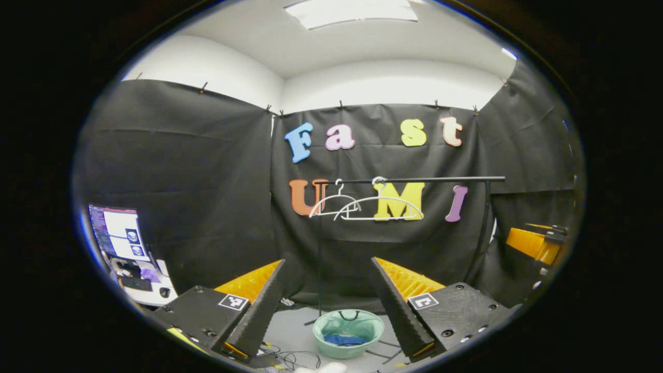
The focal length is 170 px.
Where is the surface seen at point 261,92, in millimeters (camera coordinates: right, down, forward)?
(-774, -1252, 1423)

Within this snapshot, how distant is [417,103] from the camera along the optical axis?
934mm

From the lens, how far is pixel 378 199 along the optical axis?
1026 millimetres

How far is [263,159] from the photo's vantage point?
3.706ft

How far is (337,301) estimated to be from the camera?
1.033m

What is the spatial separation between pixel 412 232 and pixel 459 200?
0.397 meters

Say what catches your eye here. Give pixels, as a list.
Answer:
- black bar [414, 180]
- bright light panel [351, 11]
- lit screen [117, 233]
- round pale green laundry hamper [348, 334]
- thin black post [484, 228]
- white ceiling [362, 41]

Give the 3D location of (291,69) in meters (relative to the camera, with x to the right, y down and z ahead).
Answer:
(-0.497, -1.734, 1.488)

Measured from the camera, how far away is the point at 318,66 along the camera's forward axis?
1.482 m

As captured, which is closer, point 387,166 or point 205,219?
point 205,219

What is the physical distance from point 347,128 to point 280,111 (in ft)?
2.060

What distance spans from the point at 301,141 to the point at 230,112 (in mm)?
594

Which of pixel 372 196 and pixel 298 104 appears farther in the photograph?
pixel 298 104

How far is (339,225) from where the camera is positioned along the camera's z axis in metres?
1.099

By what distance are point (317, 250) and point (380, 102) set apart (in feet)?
4.703

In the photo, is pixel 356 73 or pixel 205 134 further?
pixel 356 73

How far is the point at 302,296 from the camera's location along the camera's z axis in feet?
3.764

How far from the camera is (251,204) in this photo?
1032 millimetres
